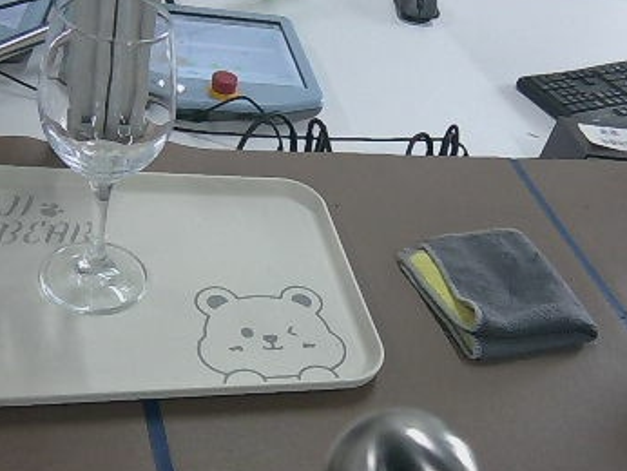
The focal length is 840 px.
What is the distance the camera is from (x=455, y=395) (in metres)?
0.573

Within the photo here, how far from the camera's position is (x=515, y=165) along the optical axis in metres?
0.837

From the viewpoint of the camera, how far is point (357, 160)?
777 millimetres

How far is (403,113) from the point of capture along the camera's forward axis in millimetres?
1081

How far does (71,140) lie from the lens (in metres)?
0.485

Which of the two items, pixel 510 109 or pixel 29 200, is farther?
pixel 510 109

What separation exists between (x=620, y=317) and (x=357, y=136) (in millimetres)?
425

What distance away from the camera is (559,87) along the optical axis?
3.989 ft

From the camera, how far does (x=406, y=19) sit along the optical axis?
1.321 metres

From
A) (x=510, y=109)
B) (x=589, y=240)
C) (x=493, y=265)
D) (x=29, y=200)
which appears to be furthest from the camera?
(x=510, y=109)

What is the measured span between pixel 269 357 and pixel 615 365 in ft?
0.896

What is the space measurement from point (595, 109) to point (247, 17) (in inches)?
19.68

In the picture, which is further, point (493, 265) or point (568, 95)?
point (568, 95)

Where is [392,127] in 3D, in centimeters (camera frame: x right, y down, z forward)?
(9.7, -13.3, 104.5)

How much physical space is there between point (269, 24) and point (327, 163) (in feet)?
1.434

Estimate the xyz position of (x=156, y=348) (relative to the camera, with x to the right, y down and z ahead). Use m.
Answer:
(-0.101, 0.073, 0.545)

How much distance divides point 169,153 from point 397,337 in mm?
257

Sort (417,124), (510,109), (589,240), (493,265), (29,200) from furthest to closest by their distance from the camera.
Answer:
(510,109) → (417,124) → (589,240) → (493,265) → (29,200)

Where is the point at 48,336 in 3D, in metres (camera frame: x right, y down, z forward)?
(-0.166, 0.063, 0.533)

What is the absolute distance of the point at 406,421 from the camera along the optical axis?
0.123 meters

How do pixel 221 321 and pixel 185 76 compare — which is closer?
pixel 221 321

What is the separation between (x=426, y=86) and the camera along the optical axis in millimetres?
1158

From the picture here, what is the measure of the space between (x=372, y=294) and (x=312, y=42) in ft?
2.050
